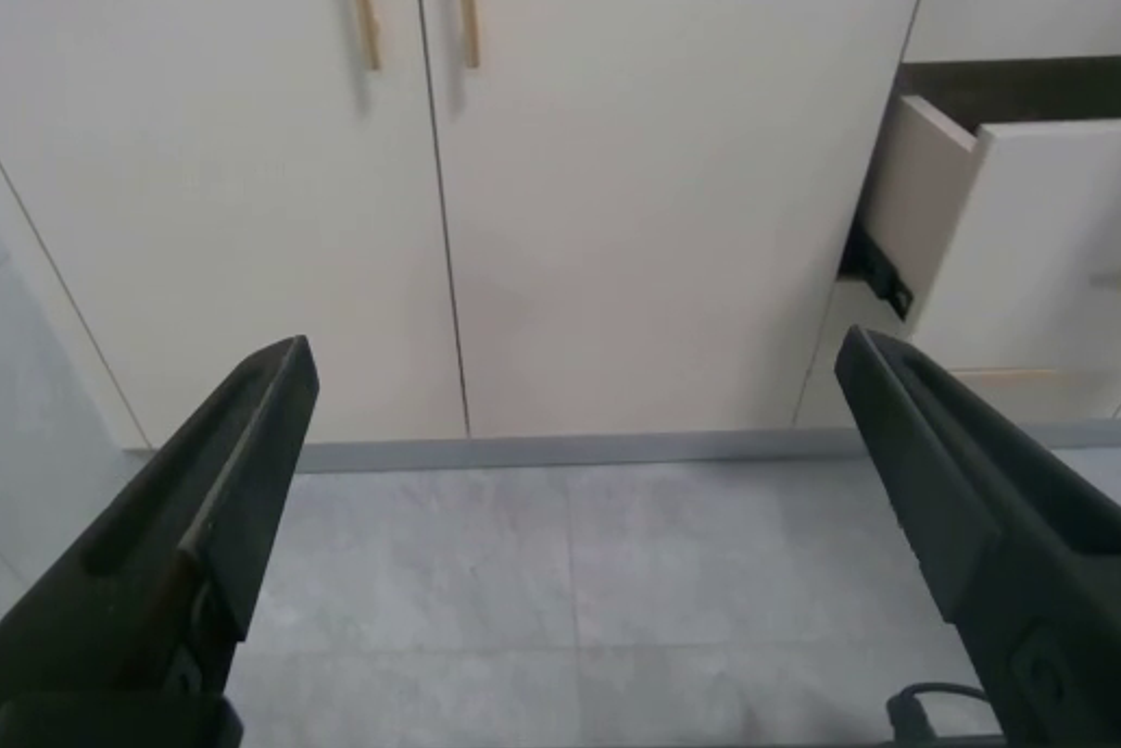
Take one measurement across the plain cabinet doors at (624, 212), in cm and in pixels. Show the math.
Real span: about 40.2 cm
Opposite edges: (446, 212), (852, 212)
Span in the image = 852 - 446 = 406 px
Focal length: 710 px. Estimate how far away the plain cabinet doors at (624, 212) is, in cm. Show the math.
Depth = focal length * real span / span in the image = 710 * 40.2 / 406 = 70.3 cm
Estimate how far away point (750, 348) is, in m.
0.819
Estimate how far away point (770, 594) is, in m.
0.851
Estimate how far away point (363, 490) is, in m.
0.986
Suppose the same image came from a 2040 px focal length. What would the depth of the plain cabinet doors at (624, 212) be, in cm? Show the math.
Depth = focal length * real span / span in the image = 2040 * 40.2 / 406 = 202.0 cm
